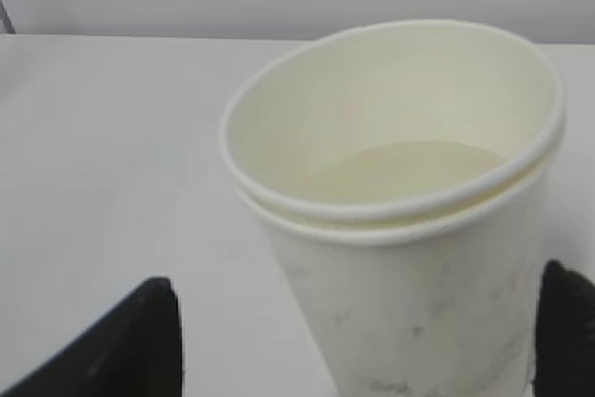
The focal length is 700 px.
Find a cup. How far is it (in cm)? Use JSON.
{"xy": [387, 149], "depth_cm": 19.5}
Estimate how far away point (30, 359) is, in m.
0.227
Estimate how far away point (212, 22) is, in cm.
41.6
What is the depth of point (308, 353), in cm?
21.0
